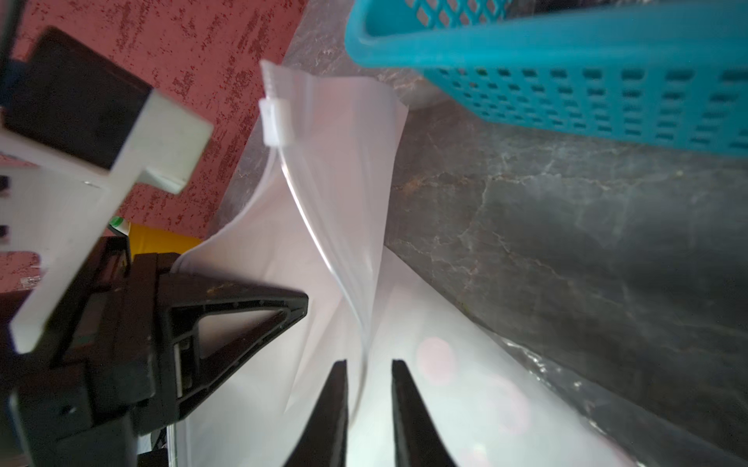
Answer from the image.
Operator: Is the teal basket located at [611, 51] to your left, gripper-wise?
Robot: No.
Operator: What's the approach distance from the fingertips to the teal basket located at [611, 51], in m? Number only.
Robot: 0.011
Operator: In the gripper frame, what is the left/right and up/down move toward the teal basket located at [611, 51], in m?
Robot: right: 0.057; up: 0.095
